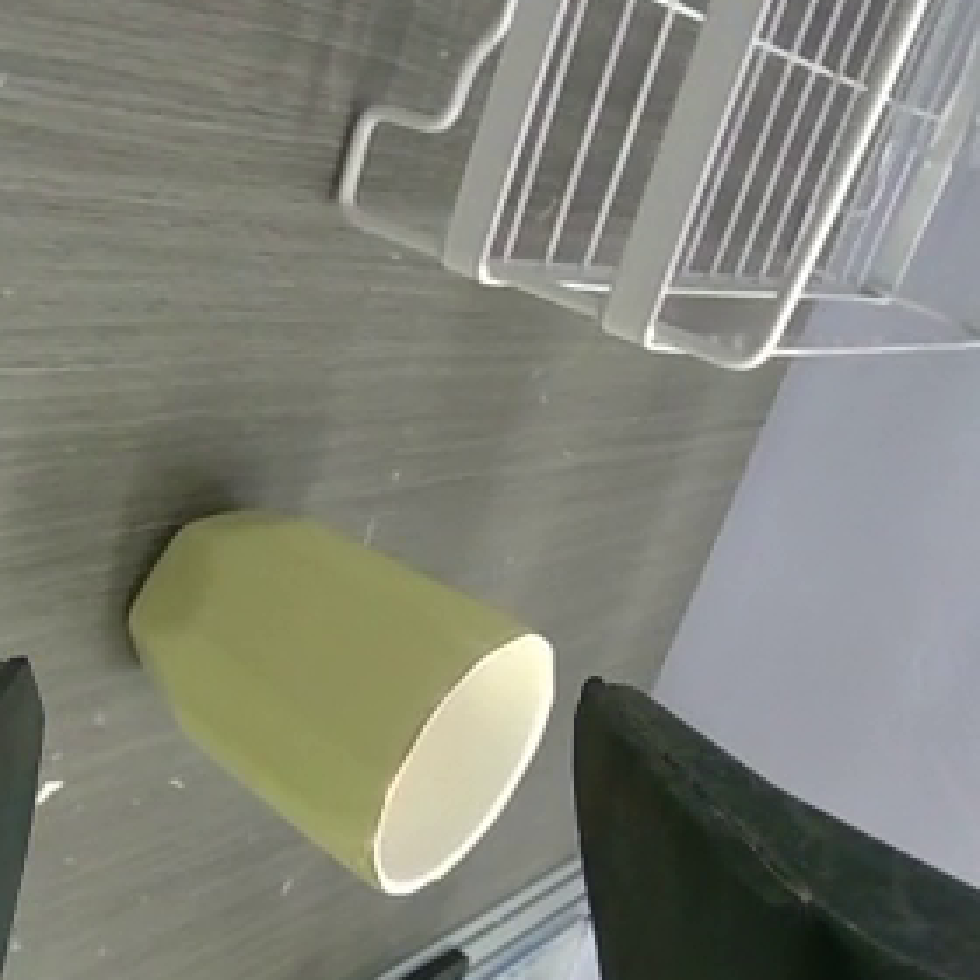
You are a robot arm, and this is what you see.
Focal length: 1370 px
Input: Please determine how far apart the pale yellow mug seen at (x=348, y=684) and the dish rack seen at (x=747, y=1) are.
Output: 0.195 metres
Input: How much length does the pale yellow mug seen at (x=348, y=684) have?
Output: 0.127 metres
Input: the pale yellow mug seen at (x=348, y=684), width
Output: 0.076 metres
